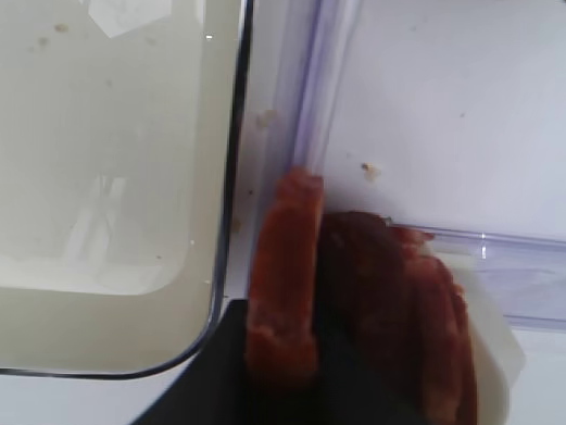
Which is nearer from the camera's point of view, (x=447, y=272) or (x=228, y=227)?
(x=447, y=272)

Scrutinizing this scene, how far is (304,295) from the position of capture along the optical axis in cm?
9.1

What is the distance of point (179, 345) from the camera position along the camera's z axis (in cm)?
15.3

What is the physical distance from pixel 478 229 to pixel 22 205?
13.5cm

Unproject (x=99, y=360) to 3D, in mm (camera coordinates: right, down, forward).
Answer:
(-53, 42, 154)

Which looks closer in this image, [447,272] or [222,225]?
[447,272]

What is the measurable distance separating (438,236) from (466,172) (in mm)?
22

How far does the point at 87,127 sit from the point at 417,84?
0.087 meters

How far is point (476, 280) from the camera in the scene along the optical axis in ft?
0.517

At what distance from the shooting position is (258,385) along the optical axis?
88 millimetres

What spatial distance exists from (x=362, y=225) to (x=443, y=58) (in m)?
0.050

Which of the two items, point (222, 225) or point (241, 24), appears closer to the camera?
point (241, 24)

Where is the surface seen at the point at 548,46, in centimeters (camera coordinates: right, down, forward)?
(6.7, -4.2, 13.5)

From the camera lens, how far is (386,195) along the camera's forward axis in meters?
0.157

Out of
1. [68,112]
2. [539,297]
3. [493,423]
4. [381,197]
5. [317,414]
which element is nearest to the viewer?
[317,414]

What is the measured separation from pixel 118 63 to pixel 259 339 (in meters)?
0.081

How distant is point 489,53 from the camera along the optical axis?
13.5cm

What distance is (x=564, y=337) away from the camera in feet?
0.631

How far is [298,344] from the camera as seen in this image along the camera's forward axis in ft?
0.284

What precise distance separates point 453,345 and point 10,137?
11.9cm

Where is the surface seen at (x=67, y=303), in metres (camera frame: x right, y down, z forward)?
(-0.066, 0.028, 0.165)

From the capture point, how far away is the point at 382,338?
0.352 feet

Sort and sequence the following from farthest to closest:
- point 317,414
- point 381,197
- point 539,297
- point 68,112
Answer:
point 539,297, point 381,197, point 68,112, point 317,414
